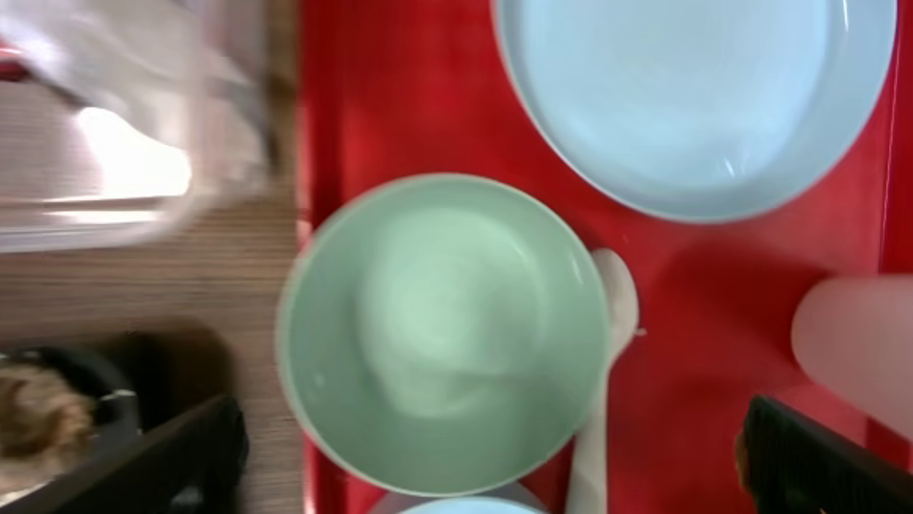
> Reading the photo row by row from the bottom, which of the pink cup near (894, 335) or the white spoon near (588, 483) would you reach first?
the white spoon
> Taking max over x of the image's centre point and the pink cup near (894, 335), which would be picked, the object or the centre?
the object
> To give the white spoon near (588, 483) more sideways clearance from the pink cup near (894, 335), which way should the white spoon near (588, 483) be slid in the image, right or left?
left
